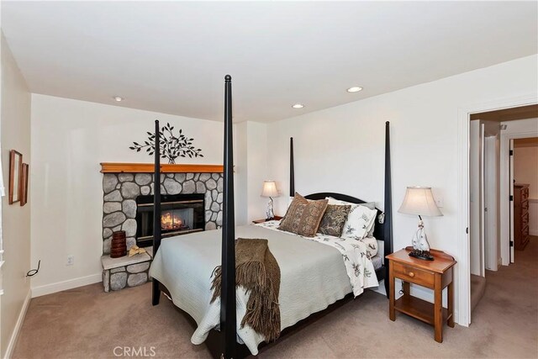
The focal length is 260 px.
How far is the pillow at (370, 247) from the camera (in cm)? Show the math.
Edge pixels: (366, 237), (376, 256)
Physical size ≈ 22.9 cm
Apparent size = sqrt((376 - 366)^2 + (256 - 237)^2) = 21 px
Depth = focal length * physical size / apparent size = 260 * 22.9 / 21 = 283.5 cm
